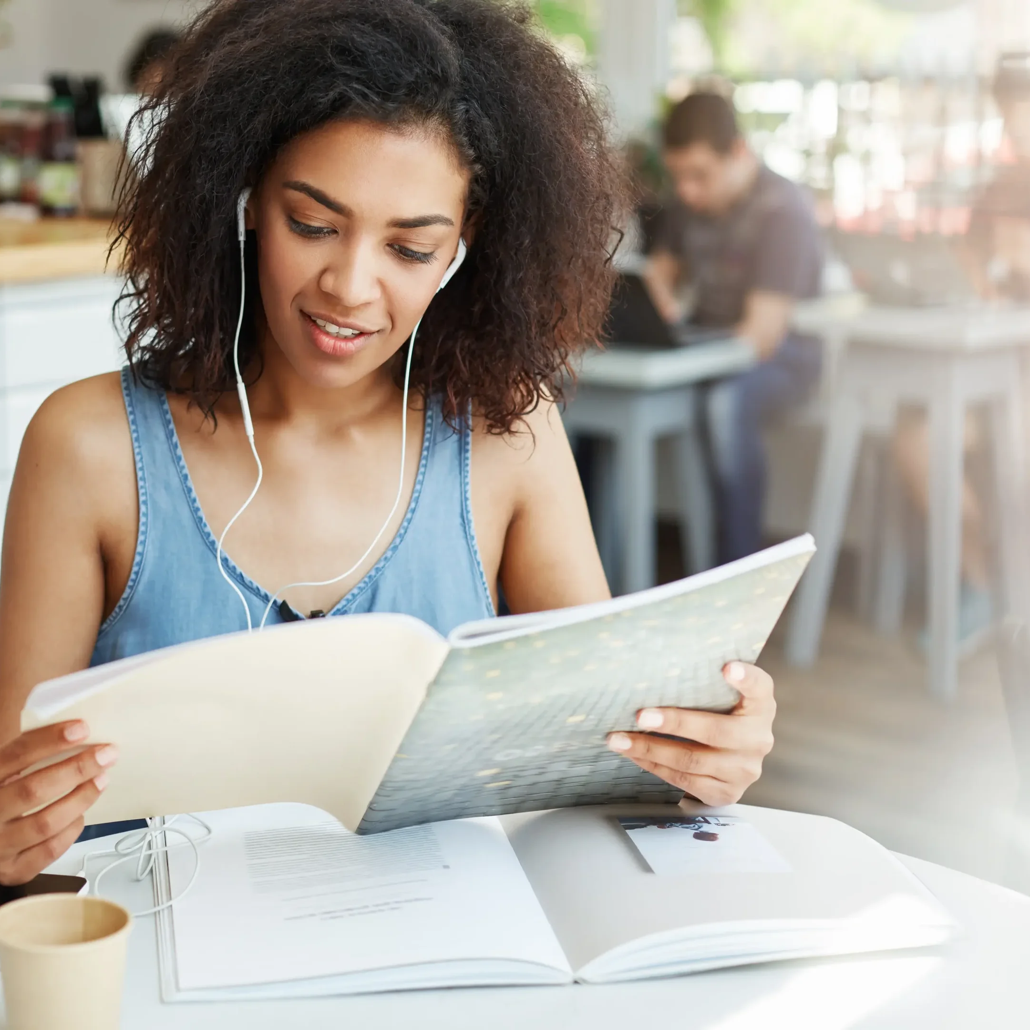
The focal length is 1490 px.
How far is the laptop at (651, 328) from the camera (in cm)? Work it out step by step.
Opposite edges: (608, 308), (728, 333)
True size ≈ 27.6 cm
Size in pixels = √((728 − 608)² + (333 − 308)²) = 123 px
Distance from the camera = focal length × true size / size in pixels = 1490 × 27.6 / 123 = 334.3 cm
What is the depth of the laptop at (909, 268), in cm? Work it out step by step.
Opposite edges: (830, 248), (960, 255)
True size ≈ 29.5 cm
Size in pixels = √((960 − 830)² + (255 − 248)²) = 130 px
Distance from the camera = focal length × true size / size in pixels = 1490 × 29.5 / 130 = 338.1 cm
